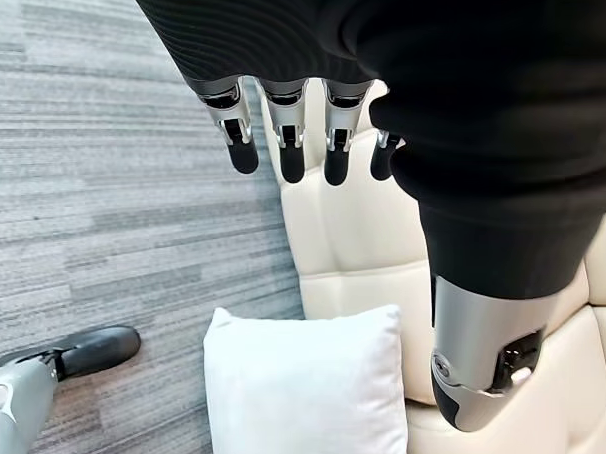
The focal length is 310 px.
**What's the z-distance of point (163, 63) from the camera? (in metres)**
0.670 m

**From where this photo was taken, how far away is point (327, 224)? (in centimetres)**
52.5 cm

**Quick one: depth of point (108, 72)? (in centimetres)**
62.2 cm

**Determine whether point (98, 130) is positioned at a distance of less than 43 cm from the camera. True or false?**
False

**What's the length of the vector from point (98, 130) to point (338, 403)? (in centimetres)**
61.4 cm

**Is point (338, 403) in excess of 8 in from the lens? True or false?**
True

